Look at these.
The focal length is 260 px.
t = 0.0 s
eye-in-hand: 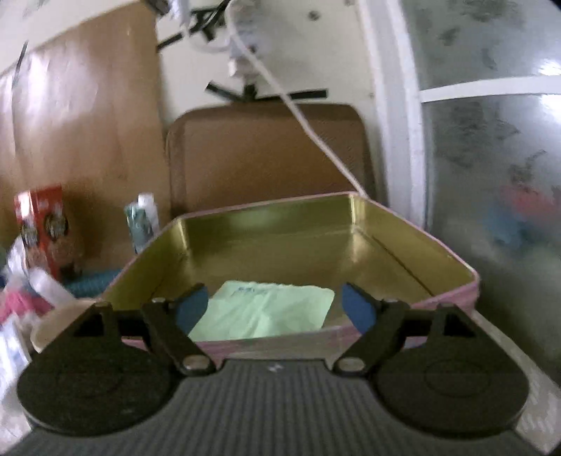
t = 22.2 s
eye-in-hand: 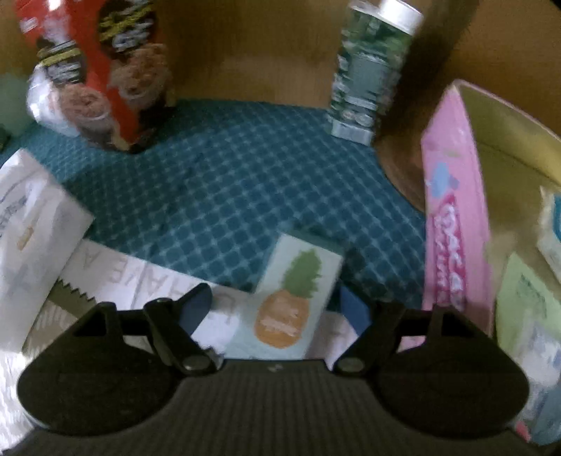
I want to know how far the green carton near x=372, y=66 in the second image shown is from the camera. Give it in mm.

145 mm

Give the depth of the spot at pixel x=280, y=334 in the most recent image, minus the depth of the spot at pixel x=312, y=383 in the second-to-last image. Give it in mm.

73 mm

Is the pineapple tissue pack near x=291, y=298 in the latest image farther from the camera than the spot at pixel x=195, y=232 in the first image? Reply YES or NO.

NO

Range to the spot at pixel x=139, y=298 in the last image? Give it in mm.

139 mm

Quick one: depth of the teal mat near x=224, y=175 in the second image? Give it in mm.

181 mm

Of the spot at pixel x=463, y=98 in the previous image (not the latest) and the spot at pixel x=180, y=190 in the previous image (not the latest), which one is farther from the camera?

The spot at pixel x=180, y=190 in the previous image (not the latest)

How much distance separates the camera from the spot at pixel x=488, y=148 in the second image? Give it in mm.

176 mm

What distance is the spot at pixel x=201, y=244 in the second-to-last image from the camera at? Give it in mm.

425 mm

